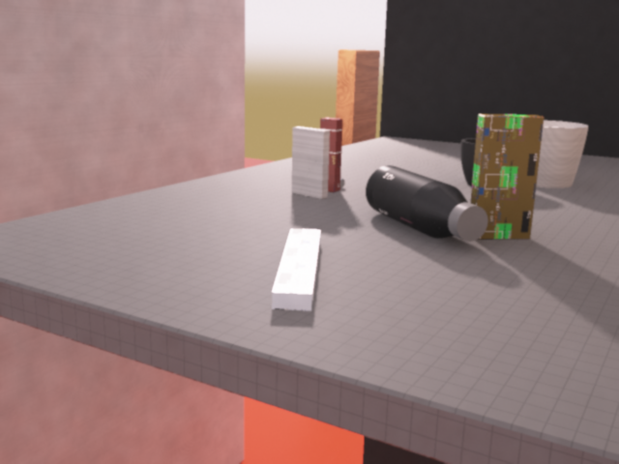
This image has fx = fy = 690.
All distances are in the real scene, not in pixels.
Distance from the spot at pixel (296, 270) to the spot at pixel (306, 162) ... 11.8 inches
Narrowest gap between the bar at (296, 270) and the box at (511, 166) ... 5.4 inches
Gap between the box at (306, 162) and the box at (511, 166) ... 7.4 inches
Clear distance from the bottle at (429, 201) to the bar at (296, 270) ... 3.3 inches
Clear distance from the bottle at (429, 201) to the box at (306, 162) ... 3.0 inches
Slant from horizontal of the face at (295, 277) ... 0 deg
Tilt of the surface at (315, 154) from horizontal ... 90 deg
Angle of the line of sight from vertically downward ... 75 deg
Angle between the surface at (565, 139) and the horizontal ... 85 deg
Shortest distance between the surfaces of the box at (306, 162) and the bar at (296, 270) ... 6.8 inches
